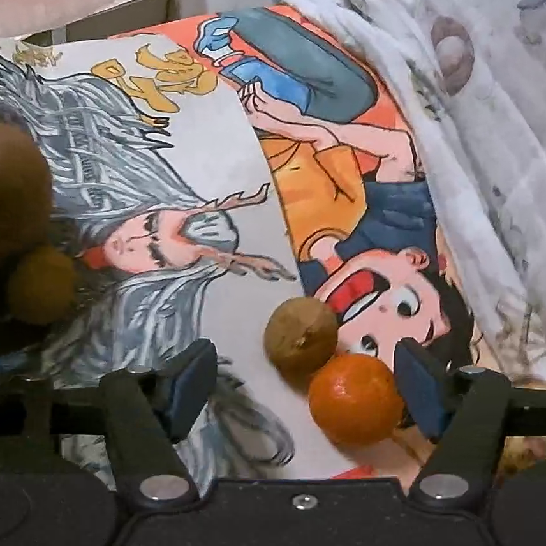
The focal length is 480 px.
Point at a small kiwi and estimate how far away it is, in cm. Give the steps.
Position in the image: (300, 337)
Endpoints: (276, 368), (326, 304)
Span in pixels = √((326 − 276)² + (368 − 304)²) = 81 px
True span ≈ 3.0 cm
Depth = focal length × true span / span in pixels = 480 × 3.0 / 81 = 17.8 cm
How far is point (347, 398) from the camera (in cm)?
15.8
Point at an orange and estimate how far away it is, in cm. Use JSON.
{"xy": [354, 398], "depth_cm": 15.8}
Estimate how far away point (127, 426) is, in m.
0.069
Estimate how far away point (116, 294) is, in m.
0.171
